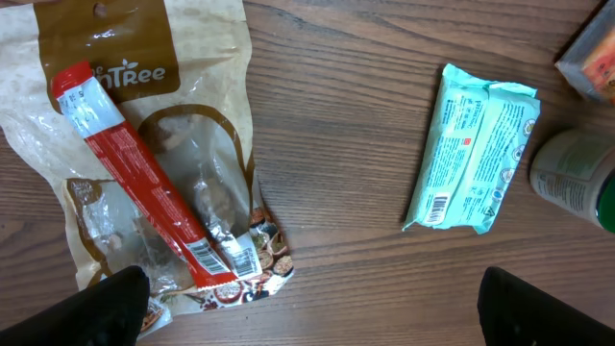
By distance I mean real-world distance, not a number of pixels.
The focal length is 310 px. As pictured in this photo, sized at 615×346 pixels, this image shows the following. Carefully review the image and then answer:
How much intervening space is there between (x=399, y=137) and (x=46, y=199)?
10.07 inches

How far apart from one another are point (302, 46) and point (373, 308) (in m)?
0.247

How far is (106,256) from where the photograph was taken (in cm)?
21.7

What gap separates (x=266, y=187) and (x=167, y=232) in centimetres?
7.6

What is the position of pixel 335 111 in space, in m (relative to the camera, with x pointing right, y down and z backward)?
(0.020, -0.045, -0.225)

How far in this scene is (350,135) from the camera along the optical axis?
0.234 meters

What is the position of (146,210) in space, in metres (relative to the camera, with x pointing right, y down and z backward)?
(-0.098, 0.022, -0.188)

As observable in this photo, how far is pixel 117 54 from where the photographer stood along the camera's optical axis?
6.82 inches

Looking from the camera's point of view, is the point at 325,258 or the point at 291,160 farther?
the point at 325,258

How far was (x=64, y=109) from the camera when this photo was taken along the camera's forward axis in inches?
6.36

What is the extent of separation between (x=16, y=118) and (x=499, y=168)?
31.6 cm

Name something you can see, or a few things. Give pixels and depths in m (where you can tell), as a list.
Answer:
- clear snack bag (144, 144)
- teal packet (473, 149): 0.229 m
- red stick pack (135, 173): 0.176 m

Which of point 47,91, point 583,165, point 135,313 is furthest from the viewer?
point 583,165

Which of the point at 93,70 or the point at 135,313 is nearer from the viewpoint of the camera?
the point at 135,313

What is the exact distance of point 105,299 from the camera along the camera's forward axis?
7.4 cm

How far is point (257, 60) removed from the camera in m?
0.203

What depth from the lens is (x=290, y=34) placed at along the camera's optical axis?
20.1cm

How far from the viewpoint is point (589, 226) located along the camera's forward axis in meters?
0.315
